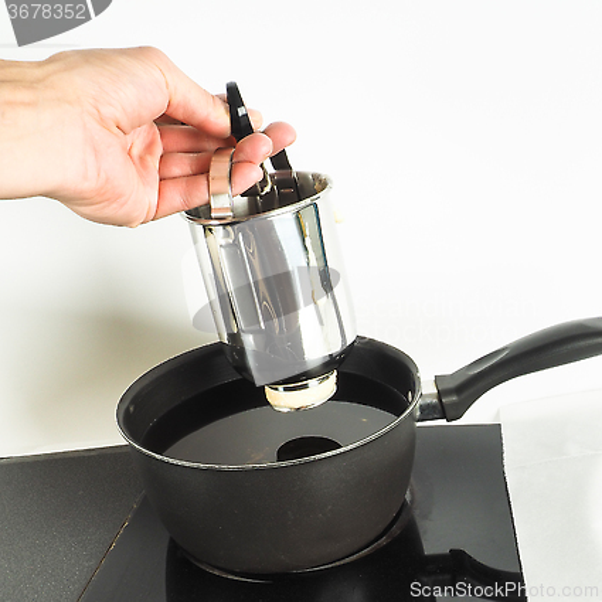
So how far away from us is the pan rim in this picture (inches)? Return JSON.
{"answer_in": 23.1}
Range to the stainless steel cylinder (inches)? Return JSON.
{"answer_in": 23.6}
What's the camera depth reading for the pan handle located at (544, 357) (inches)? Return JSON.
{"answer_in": 25.6}
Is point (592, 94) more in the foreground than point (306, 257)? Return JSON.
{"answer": false}
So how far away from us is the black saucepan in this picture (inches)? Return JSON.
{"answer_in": 26.4}
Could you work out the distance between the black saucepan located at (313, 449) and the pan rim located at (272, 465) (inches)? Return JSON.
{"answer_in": 3.4}
